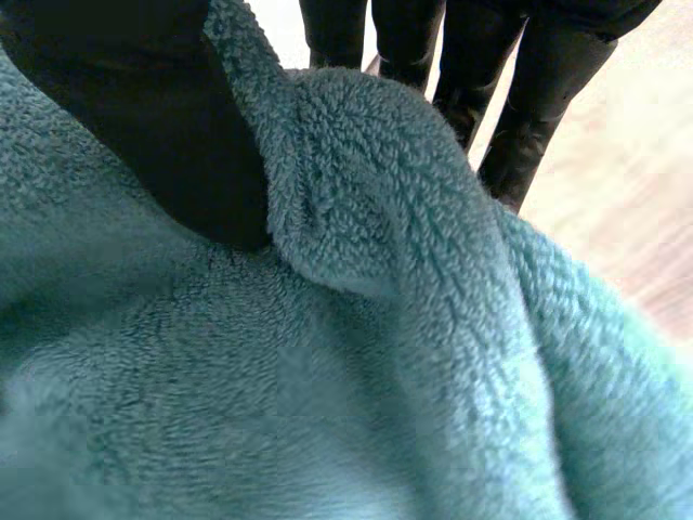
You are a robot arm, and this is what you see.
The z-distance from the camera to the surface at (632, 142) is 18.8 in.
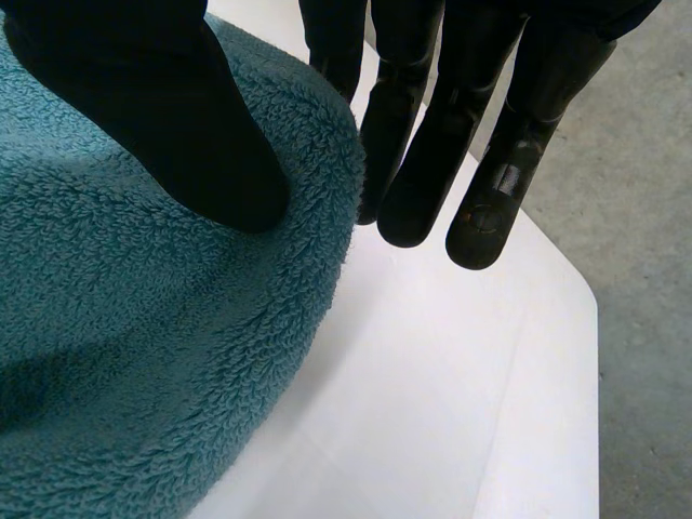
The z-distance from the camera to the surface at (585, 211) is 24.6 in.
